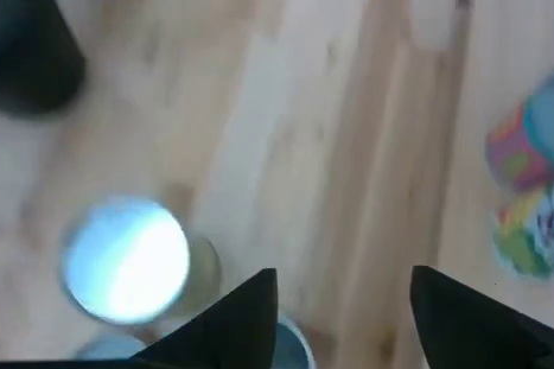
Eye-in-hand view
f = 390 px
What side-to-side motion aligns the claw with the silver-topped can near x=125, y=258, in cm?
Something like 10.7 cm to the left.
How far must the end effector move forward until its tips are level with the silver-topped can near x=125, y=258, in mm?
85 mm along the approach axis.
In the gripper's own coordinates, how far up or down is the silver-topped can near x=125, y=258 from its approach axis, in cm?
Shift 3.3 cm down.
